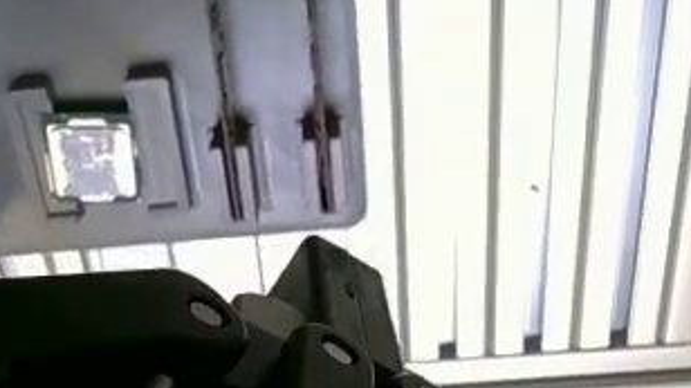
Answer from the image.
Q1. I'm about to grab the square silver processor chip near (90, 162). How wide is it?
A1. 3.5cm

